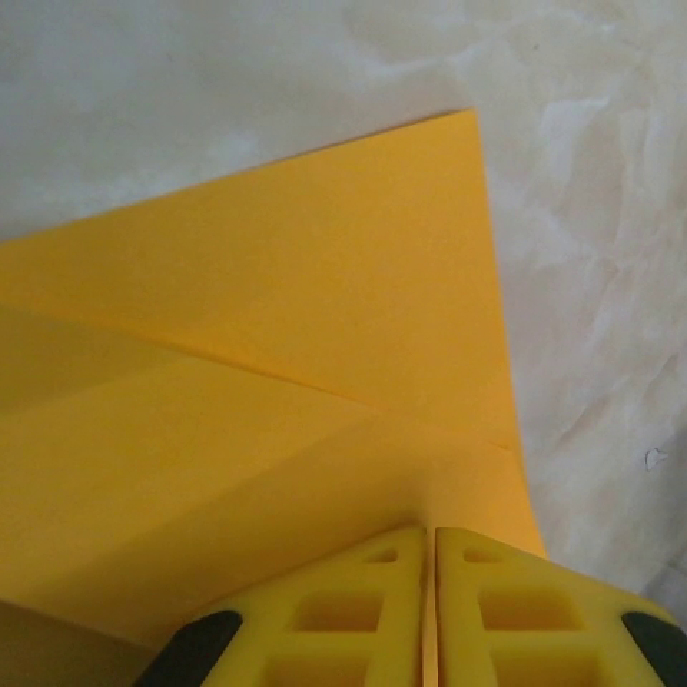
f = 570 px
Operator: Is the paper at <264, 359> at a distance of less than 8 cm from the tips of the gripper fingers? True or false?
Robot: true
